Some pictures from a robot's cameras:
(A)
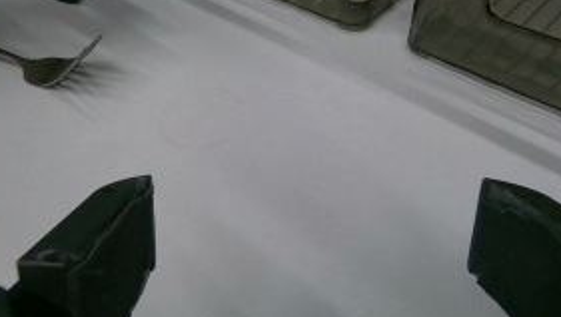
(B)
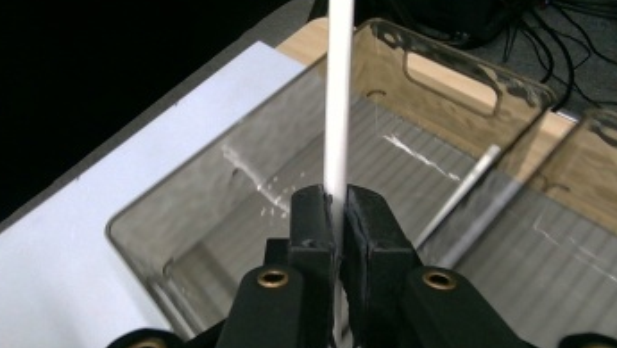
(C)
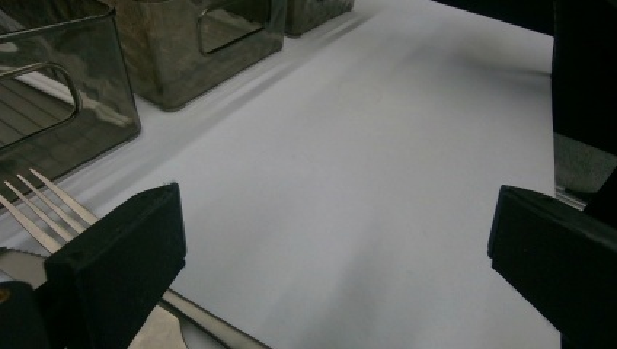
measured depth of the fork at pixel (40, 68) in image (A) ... 9.2 inches
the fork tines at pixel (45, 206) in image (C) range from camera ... 6.5 inches
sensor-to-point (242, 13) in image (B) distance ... 50.7 inches
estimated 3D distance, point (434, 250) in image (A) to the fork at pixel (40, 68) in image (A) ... 8.5 inches
